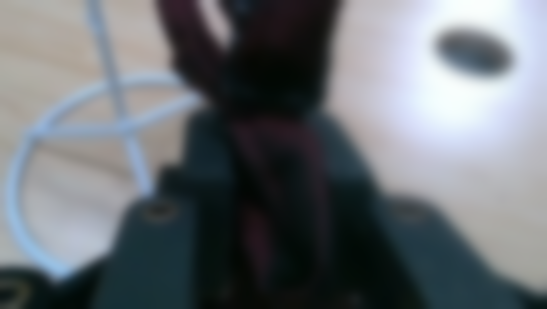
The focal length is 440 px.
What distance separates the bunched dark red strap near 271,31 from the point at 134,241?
45mm.
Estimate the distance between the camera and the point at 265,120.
90mm.
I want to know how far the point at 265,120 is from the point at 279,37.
17mm.
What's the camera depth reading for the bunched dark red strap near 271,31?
82mm.
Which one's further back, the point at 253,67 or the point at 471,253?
The point at 253,67.
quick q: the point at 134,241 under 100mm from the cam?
Yes.
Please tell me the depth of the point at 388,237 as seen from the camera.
70mm.
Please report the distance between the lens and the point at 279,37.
82mm.
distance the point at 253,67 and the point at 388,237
40mm.
